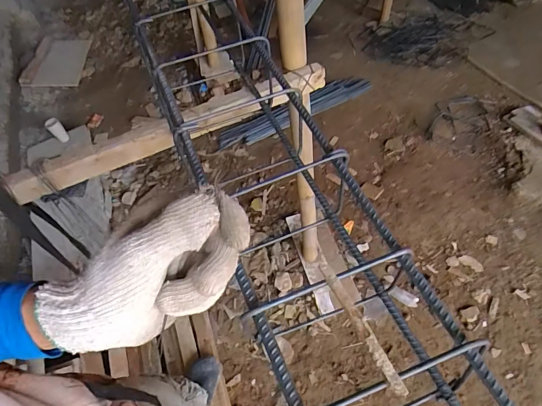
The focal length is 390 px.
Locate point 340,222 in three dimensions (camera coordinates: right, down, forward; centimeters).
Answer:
(30.4, 8.8, 170.4)

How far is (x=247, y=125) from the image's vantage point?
6.772 feet

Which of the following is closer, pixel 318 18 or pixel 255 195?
pixel 255 195

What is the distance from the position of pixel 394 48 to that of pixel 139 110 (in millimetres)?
1628

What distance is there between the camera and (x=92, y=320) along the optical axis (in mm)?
259

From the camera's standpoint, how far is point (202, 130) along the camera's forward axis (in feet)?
2.76

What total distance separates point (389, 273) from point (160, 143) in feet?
3.58

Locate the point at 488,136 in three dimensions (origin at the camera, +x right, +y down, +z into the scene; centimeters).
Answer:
(104.8, -31.9, 186.8)

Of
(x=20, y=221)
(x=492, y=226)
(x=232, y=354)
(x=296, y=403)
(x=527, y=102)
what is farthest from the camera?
(x=527, y=102)

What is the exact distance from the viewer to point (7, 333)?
291 millimetres

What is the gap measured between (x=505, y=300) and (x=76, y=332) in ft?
5.15

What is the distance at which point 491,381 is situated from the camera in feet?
1.21

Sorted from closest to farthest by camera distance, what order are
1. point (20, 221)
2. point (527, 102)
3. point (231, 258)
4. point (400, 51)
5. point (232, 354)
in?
point (231, 258)
point (20, 221)
point (232, 354)
point (527, 102)
point (400, 51)

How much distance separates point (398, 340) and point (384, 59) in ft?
5.48

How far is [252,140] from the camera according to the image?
2.08 metres

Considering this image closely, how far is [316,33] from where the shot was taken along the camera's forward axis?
8.456 ft

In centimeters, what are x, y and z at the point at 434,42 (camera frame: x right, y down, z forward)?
(98.1, -96.4, 233.8)

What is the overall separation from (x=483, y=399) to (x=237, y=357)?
842mm

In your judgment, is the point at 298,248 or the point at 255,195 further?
the point at 255,195

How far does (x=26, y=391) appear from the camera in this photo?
36.4cm

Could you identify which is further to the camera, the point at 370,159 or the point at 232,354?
the point at 370,159

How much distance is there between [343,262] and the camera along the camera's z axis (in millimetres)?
1611

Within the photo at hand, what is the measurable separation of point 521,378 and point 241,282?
1.30 metres
